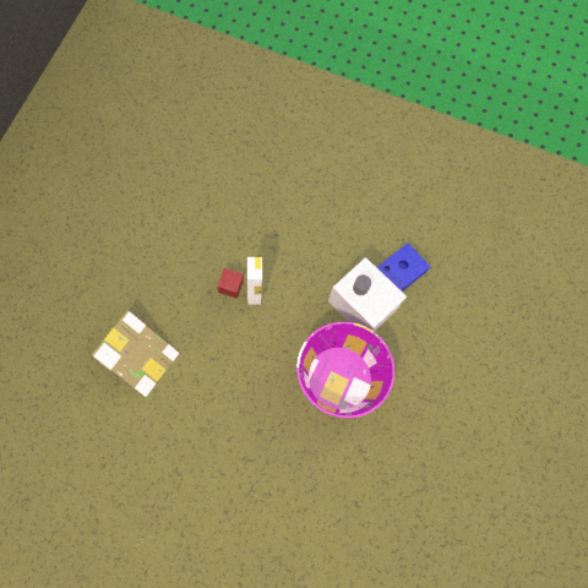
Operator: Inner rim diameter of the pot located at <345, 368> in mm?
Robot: 114
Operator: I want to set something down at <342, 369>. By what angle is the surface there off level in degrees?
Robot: 0
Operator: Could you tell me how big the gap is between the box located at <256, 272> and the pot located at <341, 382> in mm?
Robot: 84
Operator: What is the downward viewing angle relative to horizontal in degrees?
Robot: 72
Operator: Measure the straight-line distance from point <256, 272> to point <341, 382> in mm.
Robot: 191
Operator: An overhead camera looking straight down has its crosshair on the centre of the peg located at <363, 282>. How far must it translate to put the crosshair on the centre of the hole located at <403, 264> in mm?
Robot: 80
